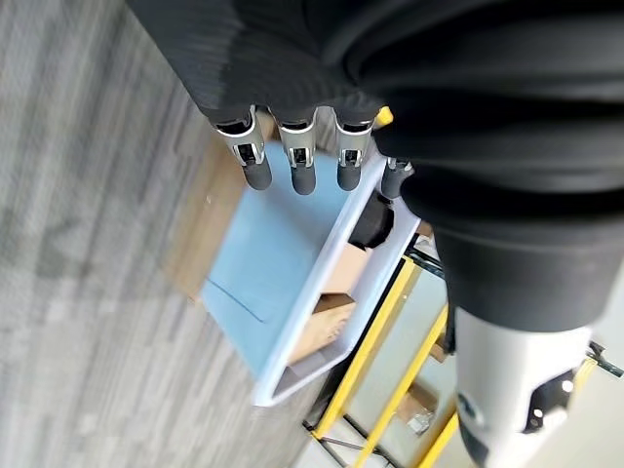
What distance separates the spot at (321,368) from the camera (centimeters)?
It's 65.0 centimeters away.

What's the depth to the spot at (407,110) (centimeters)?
About 6.3 centimeters from the camera.

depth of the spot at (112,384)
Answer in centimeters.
Its depth is about 72.6 centimeters.

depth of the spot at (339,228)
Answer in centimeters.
Maybe 43.0 centimeters.

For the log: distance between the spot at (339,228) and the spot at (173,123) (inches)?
About 14.7 inches, straight-line.

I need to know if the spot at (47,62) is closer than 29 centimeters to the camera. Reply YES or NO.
NO.

